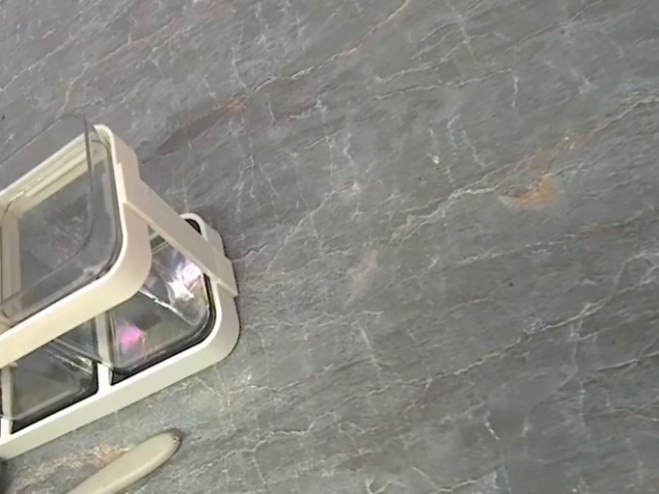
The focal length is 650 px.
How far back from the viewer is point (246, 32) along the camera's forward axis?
0.43 m

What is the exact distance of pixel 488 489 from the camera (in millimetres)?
265

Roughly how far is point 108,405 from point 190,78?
209 mm

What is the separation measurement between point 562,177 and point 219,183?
17.5 cm

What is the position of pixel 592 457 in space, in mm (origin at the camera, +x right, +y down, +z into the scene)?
(92, 73, 259)

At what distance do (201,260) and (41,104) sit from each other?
26.7cm

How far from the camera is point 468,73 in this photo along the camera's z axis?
0.36 metres

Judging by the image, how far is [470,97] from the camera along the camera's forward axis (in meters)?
0.35

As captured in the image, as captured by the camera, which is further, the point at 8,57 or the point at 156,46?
the point at 8,57

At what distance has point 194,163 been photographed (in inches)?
15.89

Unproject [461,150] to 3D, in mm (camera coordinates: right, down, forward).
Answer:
(56, -39, 338)

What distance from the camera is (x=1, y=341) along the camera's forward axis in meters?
0.27

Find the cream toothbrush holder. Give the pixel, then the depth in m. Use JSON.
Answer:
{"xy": [1, 308], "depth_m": 0.259}

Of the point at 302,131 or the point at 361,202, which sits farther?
the point at 302,131

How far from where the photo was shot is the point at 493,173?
32.6 centimetres

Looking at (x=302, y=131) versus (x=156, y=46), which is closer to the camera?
(x=302, y=131)

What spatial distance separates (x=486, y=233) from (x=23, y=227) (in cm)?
21.1

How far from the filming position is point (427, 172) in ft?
1.11
